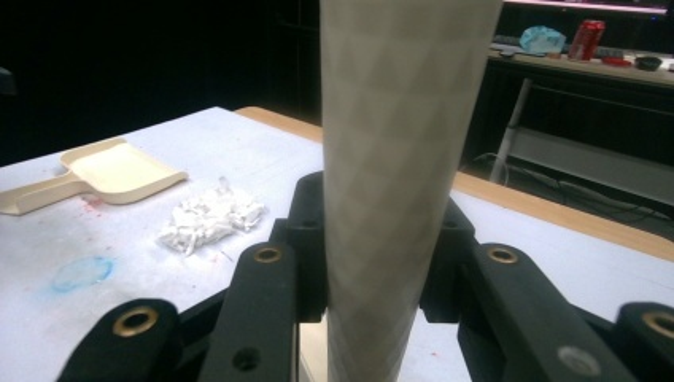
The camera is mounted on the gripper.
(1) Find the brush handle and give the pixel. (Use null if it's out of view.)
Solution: 398,159
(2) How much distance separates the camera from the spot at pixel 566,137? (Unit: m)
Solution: I'd estimate 1.474 meters.
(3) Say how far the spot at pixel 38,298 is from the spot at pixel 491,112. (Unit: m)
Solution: ~1.780 meters
